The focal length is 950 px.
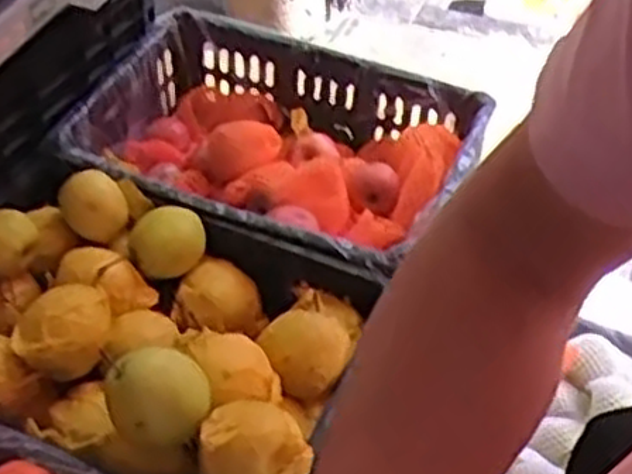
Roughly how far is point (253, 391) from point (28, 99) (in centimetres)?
56.3

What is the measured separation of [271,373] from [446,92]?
52.9 cm

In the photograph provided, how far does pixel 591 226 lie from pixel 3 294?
0.860 m

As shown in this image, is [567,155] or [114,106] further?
[114,106]

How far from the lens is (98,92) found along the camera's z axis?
4.477 ft

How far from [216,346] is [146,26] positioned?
0.658 meters

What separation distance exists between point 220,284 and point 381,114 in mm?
403

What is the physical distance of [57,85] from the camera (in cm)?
130.4

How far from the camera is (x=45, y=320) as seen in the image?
991mm

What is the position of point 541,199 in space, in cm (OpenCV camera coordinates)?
(9.8, -1.6, 41.2)

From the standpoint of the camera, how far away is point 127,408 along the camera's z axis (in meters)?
0.869

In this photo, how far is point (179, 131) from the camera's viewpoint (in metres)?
1.477

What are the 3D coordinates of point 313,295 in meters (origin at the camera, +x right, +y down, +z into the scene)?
(-0.002, 0.063, 1.028)

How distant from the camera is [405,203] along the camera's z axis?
1.203 meters

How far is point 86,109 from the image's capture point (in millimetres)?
1317

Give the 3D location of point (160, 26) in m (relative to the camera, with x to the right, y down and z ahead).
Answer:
(-0.235, -0.318, 1.452)

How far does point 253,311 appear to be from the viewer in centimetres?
115.4

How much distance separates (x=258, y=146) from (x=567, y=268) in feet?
3.093

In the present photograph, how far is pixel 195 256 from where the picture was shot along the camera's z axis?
1.146 m

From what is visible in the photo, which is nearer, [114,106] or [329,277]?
[329,277]

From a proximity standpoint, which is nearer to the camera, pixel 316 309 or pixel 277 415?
pixel 277 415

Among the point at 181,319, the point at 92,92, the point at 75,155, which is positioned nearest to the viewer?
the point at 181,319

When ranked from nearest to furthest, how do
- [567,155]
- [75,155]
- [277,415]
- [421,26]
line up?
[567,155]
[277,415]
[75,155]
[421,26]
